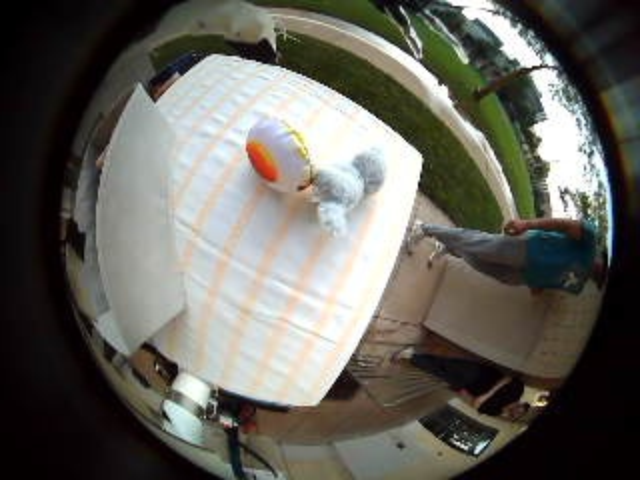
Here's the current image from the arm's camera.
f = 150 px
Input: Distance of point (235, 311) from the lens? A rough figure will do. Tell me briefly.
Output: From where the picture was taken, point (235, 311) is about 20 centimeters away.
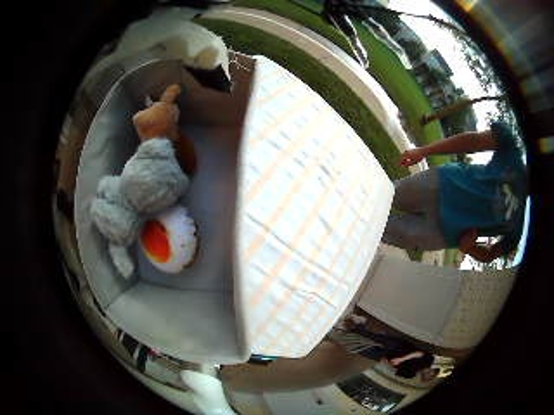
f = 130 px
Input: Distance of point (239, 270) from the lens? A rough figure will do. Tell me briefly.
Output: From where the picture was taken, point (239, 270) is about 8 centimeters away.
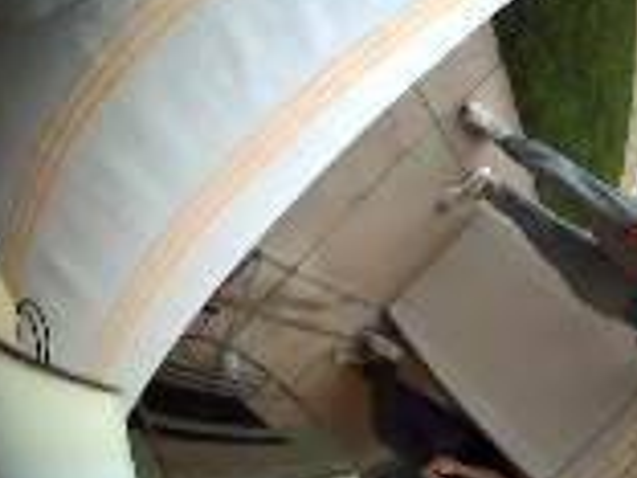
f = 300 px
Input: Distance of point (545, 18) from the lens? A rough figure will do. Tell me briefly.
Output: From where the picture was taken, point (545, 18) is about 84 centimeters away.
